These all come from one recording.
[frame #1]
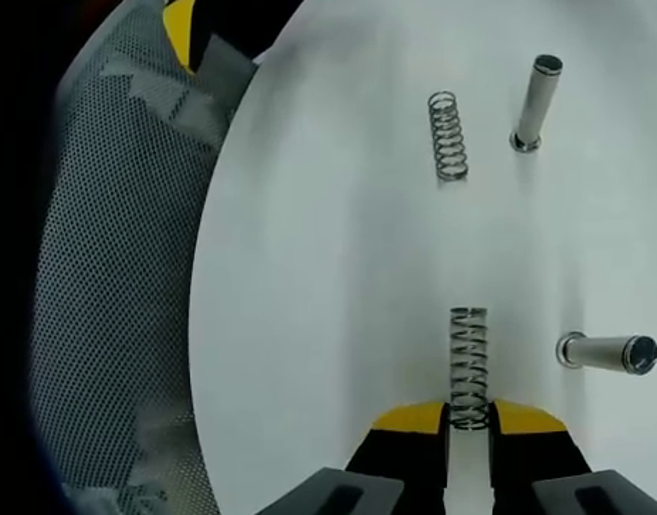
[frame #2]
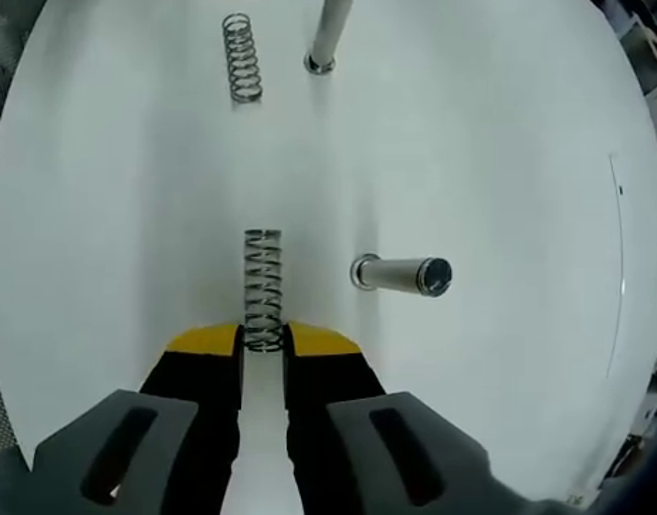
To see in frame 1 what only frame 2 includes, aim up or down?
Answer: down
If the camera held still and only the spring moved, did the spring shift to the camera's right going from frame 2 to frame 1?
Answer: yes
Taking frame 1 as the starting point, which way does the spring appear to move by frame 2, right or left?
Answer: left
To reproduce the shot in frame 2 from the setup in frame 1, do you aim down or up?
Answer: down
